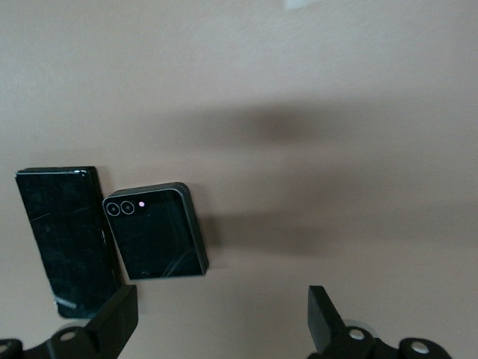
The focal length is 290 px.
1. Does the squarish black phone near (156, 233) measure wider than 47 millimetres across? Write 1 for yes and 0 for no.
1
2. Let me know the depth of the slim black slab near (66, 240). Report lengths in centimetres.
25.9
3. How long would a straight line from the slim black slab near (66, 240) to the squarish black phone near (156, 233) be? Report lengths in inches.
3.6
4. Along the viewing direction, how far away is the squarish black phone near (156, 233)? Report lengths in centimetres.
23.9
